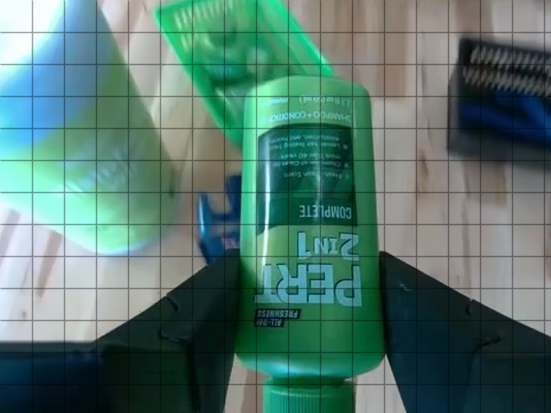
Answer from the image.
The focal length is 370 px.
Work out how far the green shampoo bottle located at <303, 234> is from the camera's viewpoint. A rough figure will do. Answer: roughly 4 inches
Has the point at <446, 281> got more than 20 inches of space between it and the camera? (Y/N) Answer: N
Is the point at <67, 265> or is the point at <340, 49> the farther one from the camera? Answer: the point at <340, 49>
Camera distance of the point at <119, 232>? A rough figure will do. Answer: roughly 11 inches
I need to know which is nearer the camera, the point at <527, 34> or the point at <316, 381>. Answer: the point at <316, 381>
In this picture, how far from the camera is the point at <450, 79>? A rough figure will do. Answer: roughly 15 inches
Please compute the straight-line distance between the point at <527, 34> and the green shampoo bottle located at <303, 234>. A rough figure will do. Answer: roughly 19 inches
